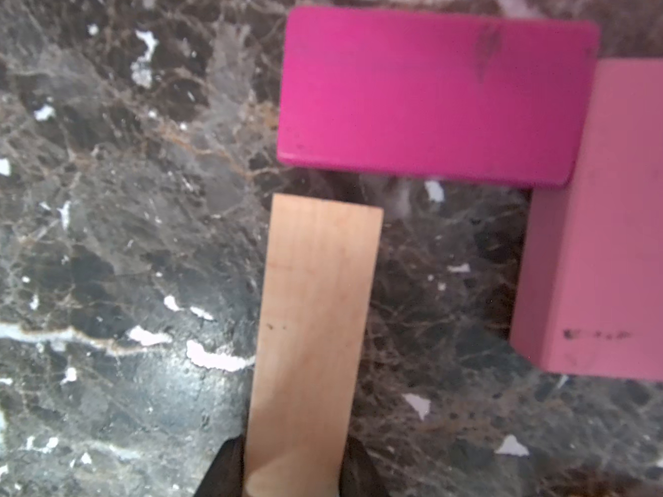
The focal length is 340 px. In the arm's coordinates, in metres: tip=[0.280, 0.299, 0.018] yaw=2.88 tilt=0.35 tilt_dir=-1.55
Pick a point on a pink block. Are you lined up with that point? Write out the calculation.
Pink block: at (637, 218)
Where the gripper would land: (289, 453)
Error right in the picture ≈ 0.072 m
Error up in the picture ≈ 0.062 m
Picture right, in the arm's axes = (cos(yaw), sin(yaw)) = (cos(2.88), sin(2.88)) = (-0.966, 0.259)
Picture up, in the arm's axes = (-sin(yaw), cos(yaw)) = (-0.259, -0.966)
Move = error right × picture right + error up × picture up = 0.072 × (-0.966, 0.259) + 0.062 × (-0.259, -0.966) = (-0.086, -0.041) m
Goal = tip + move = (0.280, 0.299) + (-0.086, -0.041) = (0.194, 0.258) m
Length of the move = √((-0.086)² + (-0.041)²) = 0.095 m
Lined up (within 0.02 m)? 0.095 ≥ 0.02, so no
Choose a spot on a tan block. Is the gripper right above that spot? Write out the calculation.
Tan block: at (314, 348)
Where the gripper would land: (289, 453)
Error right in the picture ≈ 0.007 m
Error up in the picture ≈ 0.034 m
Picture right, in the arm's axes = (cos(yaw), sin(yaw)) = (cos(2.88), sin(2.88)) = (-0.966, 0.259)
Picture up, in the arm's axes = (-sin(yaw), cos(yaw)) = (-0.259, -0.966)
Move = error right × picture right + error up × picture up = 0.007 × (-0.966, 0.259) + 0.034 × (-0.259, -0.966) = (-0.016, -0.031) m
Goal = tip + move = (0.280, 0.299) + (-0.016, -0.031) = (0.264, 0.268) m
Length of the move = √((-0.016)² + (-0.031)²) = 0.035 m
Lined up (within 0.02 m)? 0.035 ≥ 0.02, so no
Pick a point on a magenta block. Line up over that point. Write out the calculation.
Magenta block: at (434, 94)
Where the gripper would land: (289, 453)
Error right in the picture ≈ 0.031 m
Error up in the picture ≈ 0.085 m
Picture right, in the arm's axes = (cos(yaw), sin(yaw)) = (cos(2.88), sin(2.88)) = (-0.966, 0.259)
Picture up, in the arm's axes = (-sin(yaw), cos(yaw)) = (-0.259, -0.966)
Move = error right × picture right + error up × picture up = 0.031 × (-0.966, 0.259) + 0.085 × (-0.259, -0.966) = (-0.052, -0.074) m
Goal = tip + move = (0.280, 0.299) + (-0.052, -0.074) = (0.228, 0.225) m
Length of the move = √((-0.052)² + (-0.074)²) = 0.090 m
Already lined up (within 0.02 m)? 0.090 ≥ 0.02, so no
